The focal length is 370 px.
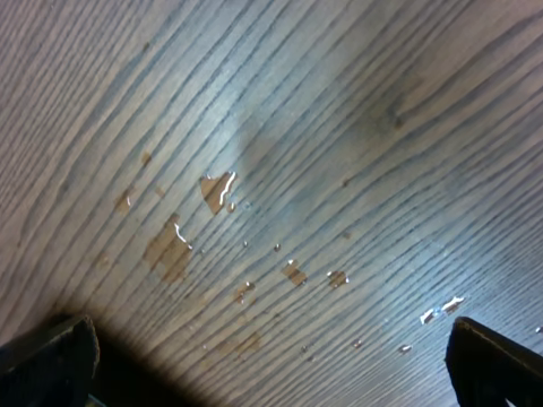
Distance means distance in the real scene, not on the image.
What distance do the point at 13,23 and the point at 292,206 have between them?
18.3 centimetres

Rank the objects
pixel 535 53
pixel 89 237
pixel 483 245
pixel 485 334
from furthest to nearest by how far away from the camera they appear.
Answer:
pixel 89 237 → pixel 483 245 → pixel 535 53 → pixel 485 334

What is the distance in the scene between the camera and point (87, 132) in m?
0.211

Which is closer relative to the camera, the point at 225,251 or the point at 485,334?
the point at 485,334

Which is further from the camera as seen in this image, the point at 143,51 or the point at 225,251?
the point at 225,251

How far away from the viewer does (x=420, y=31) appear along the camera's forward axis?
0.577 feet

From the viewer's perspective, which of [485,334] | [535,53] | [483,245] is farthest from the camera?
[483,245]

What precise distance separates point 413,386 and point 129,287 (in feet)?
0.649

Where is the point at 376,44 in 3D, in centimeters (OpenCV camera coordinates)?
(5.2, -7.8, 18.0)

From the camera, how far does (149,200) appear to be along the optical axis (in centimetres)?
22.0

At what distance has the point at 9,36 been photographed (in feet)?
0.654

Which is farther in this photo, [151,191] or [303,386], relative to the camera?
[303,386]

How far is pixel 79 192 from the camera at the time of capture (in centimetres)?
22.4

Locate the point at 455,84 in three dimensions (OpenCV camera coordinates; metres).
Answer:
(0.091, -0.059, 0.181)

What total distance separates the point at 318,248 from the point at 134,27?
0.157m

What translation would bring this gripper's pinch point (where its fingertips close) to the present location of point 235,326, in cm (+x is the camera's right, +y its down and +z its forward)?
(-2.3, 4.6, 14.6)

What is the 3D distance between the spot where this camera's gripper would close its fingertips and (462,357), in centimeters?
4.7

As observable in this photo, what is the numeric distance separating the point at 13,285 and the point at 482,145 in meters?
0.308

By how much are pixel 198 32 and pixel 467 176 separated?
16.0 cm

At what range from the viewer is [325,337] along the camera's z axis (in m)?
0.236

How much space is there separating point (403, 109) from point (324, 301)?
121mm

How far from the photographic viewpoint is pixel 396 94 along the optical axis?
0.610 feet

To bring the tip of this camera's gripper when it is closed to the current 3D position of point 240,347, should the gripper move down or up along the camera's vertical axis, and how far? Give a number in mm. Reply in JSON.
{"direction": "down", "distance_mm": 62}

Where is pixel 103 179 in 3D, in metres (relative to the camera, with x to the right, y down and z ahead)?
(-0.101, -0.015, 0.219)

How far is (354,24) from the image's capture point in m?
0.178

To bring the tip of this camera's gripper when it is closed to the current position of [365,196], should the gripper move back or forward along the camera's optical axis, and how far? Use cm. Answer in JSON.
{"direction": "forward", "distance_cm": 10.9}

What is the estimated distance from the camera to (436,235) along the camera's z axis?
20.7cm
